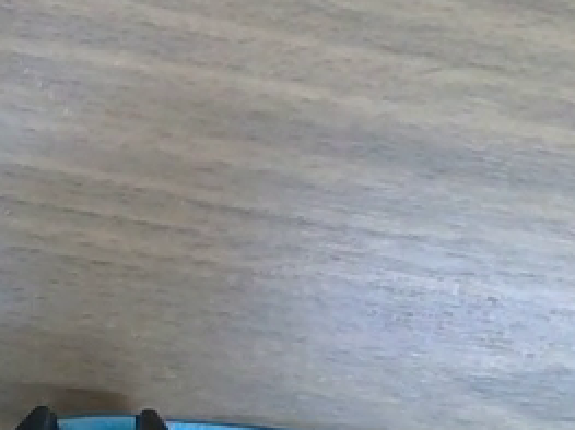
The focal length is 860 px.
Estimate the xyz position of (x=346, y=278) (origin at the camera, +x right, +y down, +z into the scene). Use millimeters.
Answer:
(10, 12, 161)

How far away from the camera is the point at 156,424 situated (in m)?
0.131

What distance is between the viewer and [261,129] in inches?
6.22

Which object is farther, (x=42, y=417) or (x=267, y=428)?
(x=267, y=428)

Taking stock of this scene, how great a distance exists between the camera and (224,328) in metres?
0.156

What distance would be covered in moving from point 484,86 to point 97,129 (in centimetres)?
7.1

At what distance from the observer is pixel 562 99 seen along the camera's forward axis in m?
0.172

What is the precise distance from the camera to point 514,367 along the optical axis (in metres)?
0.169

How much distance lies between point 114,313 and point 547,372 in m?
0.083

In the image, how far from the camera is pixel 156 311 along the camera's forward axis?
152mm

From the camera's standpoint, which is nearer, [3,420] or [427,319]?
[3,420]

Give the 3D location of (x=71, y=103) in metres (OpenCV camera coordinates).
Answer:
(-0.038, -0.020, 0.149)

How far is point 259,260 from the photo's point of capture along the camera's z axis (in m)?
0.157

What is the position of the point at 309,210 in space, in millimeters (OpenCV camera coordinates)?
(4, -1, 160)

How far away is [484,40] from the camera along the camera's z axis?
16.9 cm

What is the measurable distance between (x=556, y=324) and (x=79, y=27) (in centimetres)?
10.4

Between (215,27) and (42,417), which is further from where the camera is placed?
(215,27)

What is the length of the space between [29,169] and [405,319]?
74 millimetres

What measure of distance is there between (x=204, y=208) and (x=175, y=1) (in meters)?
0.037

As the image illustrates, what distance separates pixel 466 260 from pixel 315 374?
0.115 ft

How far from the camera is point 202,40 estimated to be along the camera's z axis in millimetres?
156
